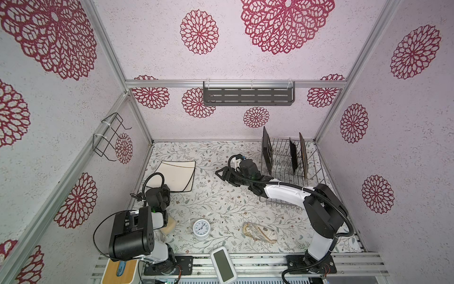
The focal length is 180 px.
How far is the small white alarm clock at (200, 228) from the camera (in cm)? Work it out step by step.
Edges: (194, 222), (207, 235)
Physical size ≈ 8.9 cm
Size in the image = √((207 − 194)² + (235 − 222)²) = 18 px
Depth = focal length × physical size ÷ size in the image = 180 × 8.9 ÷ 18 = 89.0 cm
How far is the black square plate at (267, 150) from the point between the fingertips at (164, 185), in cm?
57.3
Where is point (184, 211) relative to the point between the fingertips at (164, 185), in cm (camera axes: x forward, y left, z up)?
-2.3, -11.0, -13.0
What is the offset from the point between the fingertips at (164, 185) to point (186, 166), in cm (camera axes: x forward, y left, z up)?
13.8, -8.6, 9.8
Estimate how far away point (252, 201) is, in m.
0.952
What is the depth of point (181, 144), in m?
1.219
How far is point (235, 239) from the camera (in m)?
0.830
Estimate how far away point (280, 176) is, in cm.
103.4
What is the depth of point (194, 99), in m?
1.030
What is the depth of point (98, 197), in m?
0.773
